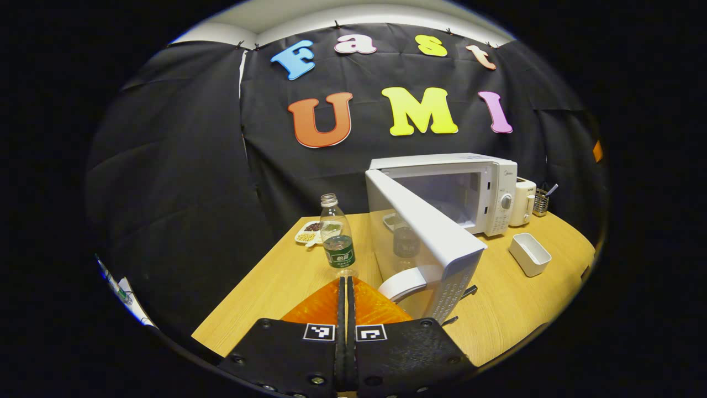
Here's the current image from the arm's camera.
Where along the depth axis is the open white microwave door at pixel (428, 242), counting from the camera? (in cm) 10.3
Can you tell if the bottle at pixel (337, 240) is more than 44 centimetres away from the camera? (Y/N) N
Of the spot at pixel (336, 263) and the snack dish at pixel (312, 232), which is a longer way from the camera? snack dish at pixel (312, 232)
Give me the depth of the spot at pixel (201, 168). (in cm) 49.9
Which of the spot at pixel (270, 109) and the spot at pixel (471, 222) is at the front, depth-wise? spot at pixel (471, 222)
camera to the spot at pixel (235, 99) longer than camera to the spot at pixel (434, 166)? (Y/N) Y
What is the distance between the camera and the spot at pixel (476, 181)? (in cm) 36.3
Q: distance between the snack dish at pixel (312, 232) and the open white microwave door at pixel (428, 242)? (in cm) 51.0
